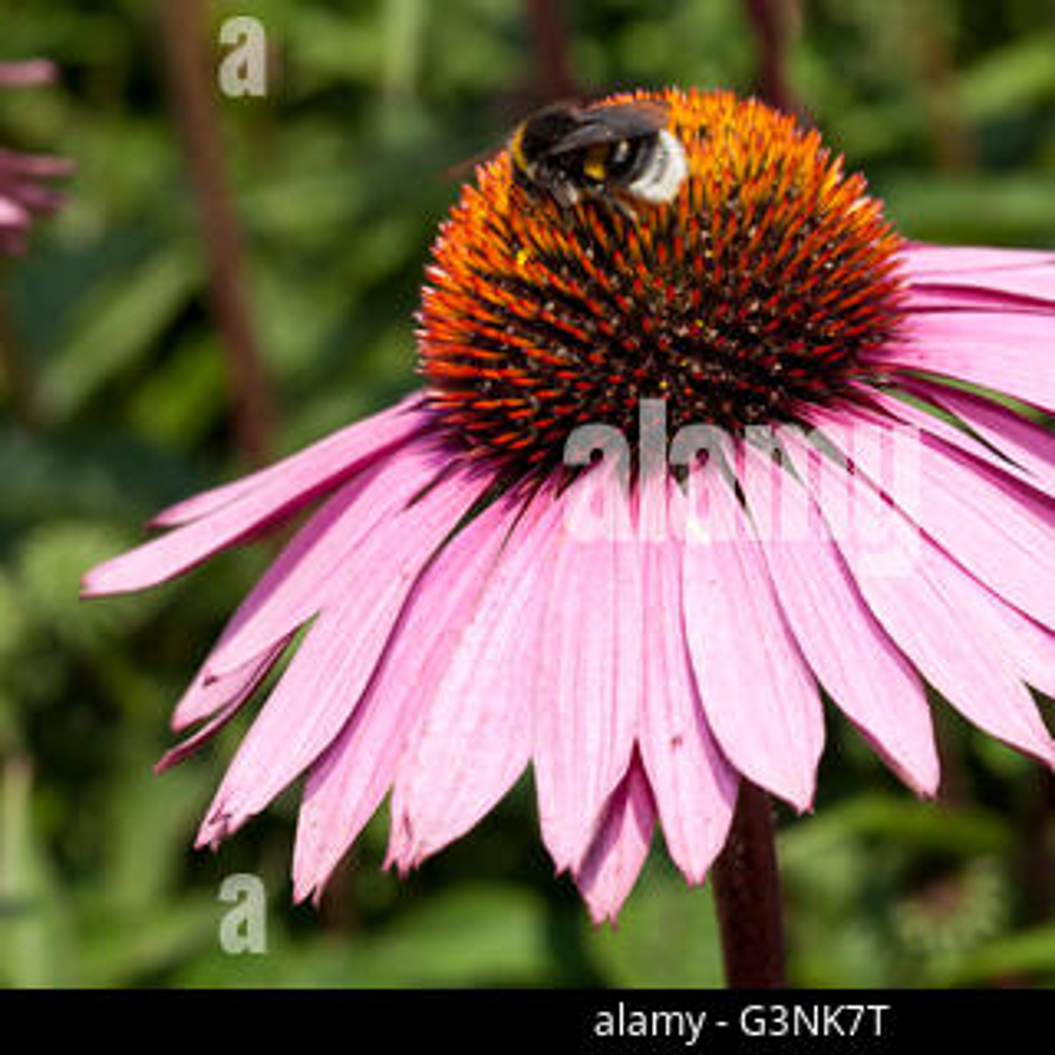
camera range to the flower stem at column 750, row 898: 20.1 cm
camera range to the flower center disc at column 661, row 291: 21.2 cm
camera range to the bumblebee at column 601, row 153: 20.7 cm
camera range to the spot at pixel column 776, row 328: 21.3 cm
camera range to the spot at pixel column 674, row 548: 19.8 cm
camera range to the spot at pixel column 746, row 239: 21.5 cm
